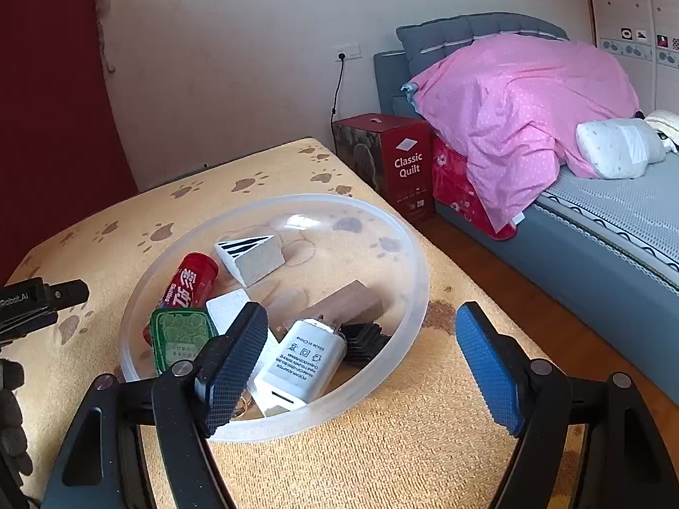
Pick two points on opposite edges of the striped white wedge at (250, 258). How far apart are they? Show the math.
Physical size ≈ 3.7 cm
Edges: (246, 237), (255, 283)
Apparent size = √((255 − 246)² + (283 − 237)²) = 47 px
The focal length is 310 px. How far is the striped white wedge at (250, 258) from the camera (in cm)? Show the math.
Depth = focal length × physical size / apparent size = 310 × 3.7 / 47 = 24.4 cm
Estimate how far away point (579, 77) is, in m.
1.03
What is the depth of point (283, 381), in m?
0.12
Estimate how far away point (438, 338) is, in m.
0.17
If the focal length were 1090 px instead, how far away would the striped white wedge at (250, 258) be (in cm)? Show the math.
Depth = focal length × physical size / apparent size = 1090 × 3.7 / 47 = 85.8 cm
